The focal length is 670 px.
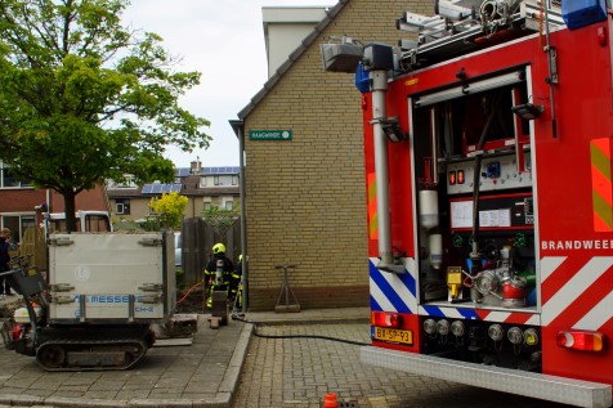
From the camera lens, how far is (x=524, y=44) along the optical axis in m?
5.09

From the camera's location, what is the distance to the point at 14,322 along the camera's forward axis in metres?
8.35

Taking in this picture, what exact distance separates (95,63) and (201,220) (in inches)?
295

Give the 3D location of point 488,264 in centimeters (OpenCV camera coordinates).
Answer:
(158, 53, 572)

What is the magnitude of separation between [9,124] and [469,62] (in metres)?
8.92

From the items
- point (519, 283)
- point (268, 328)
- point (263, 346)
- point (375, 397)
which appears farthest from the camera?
point (268, 328)

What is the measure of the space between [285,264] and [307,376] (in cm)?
548

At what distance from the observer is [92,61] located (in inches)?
468

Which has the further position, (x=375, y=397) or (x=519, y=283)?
(x=375, y=397)

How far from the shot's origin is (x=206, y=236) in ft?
61.9

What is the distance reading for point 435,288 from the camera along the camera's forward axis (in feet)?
20.1

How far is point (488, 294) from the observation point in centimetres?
545

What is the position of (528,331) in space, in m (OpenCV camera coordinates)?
(1.72, 0.99, 5.07)

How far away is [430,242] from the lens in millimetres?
6093

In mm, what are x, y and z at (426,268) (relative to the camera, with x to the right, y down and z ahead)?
(1113, 595, 6111)

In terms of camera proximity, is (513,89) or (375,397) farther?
(375,397)

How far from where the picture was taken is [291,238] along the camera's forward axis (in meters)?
13.4

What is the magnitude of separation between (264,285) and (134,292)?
5.64m

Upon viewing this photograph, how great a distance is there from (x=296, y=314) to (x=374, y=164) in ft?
23.0

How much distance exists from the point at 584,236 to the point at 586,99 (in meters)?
0.97

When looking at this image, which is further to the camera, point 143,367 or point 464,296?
point 143,367

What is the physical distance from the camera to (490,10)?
5313mm

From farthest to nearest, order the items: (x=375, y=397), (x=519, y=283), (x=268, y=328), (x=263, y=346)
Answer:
1. (x=268, y=328)
2. (x=263, y=346)
3. (x=375, y=397)
4. (x=519, y=283)
